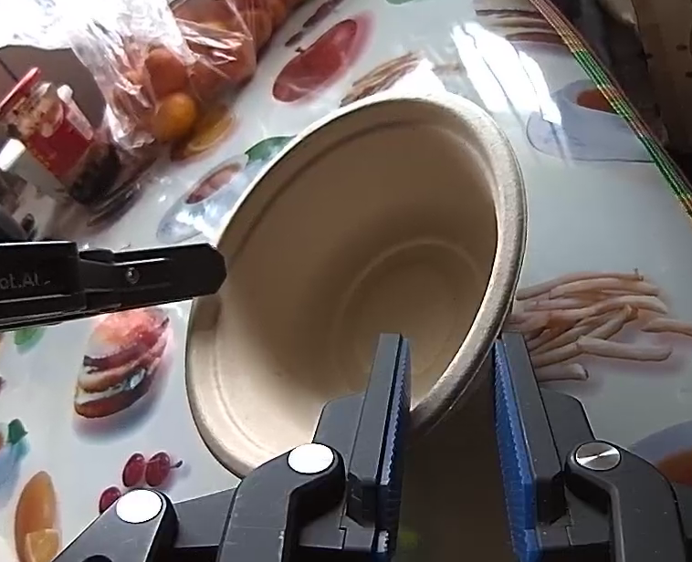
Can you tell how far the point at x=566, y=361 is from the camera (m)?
0.159 m
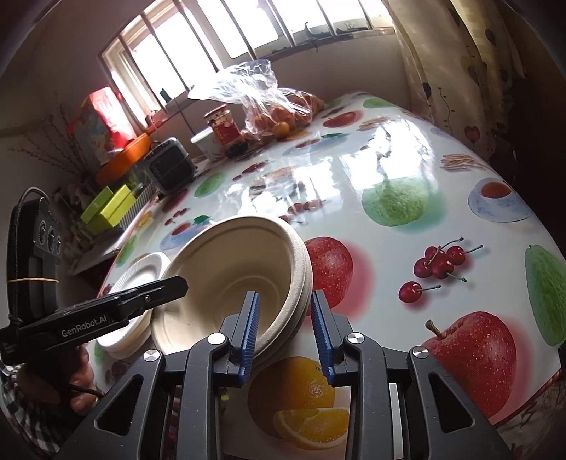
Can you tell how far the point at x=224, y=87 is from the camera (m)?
0.462 m
